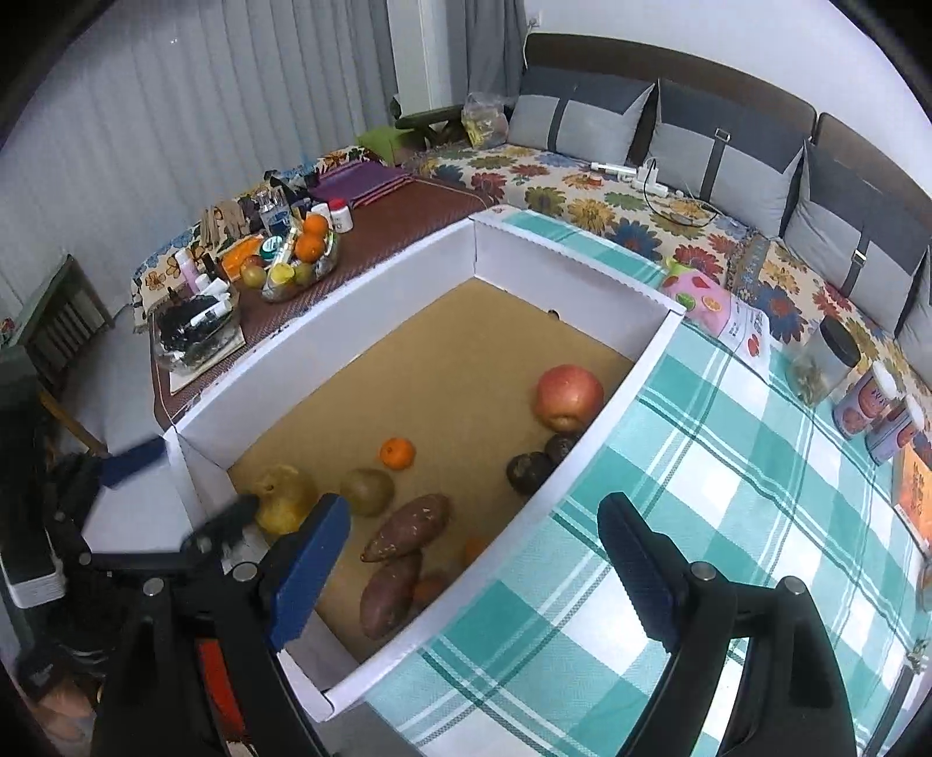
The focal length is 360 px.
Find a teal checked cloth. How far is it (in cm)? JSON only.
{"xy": [752, 479], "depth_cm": 31.4}
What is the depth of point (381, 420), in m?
0.385
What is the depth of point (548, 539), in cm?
30.8
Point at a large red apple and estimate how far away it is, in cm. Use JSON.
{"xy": [571, 395], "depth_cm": 32.2}
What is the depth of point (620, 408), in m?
0.268
